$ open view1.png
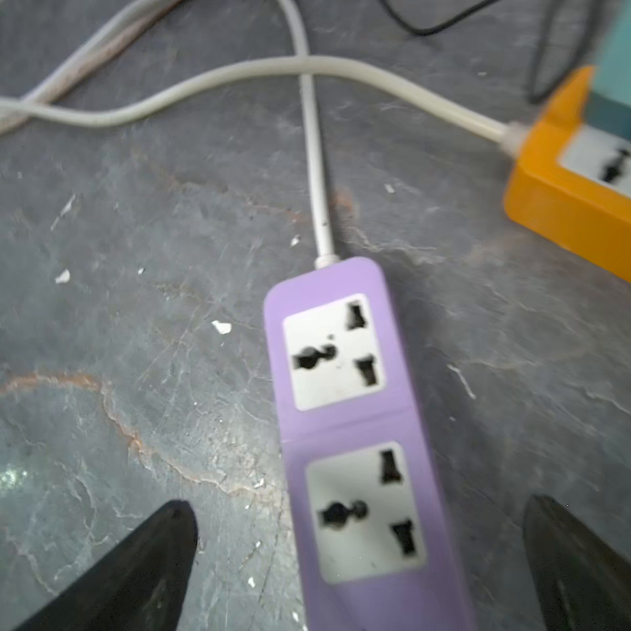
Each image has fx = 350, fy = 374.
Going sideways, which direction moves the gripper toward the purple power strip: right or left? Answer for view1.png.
right
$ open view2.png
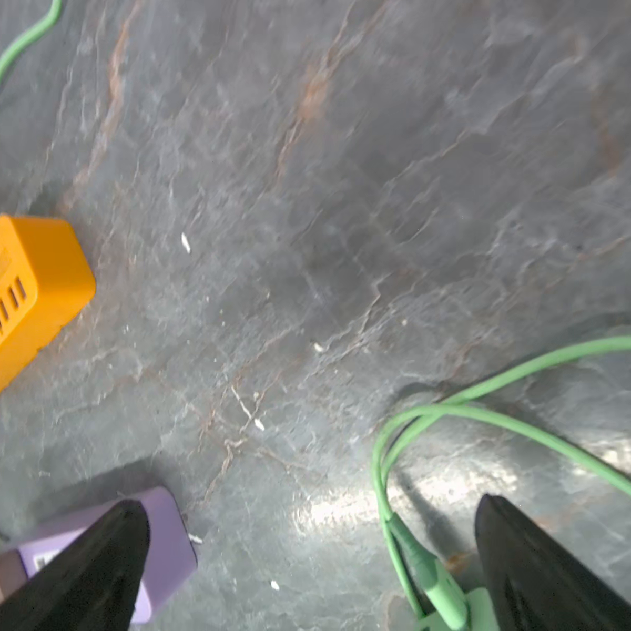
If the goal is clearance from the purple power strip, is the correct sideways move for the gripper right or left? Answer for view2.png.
right
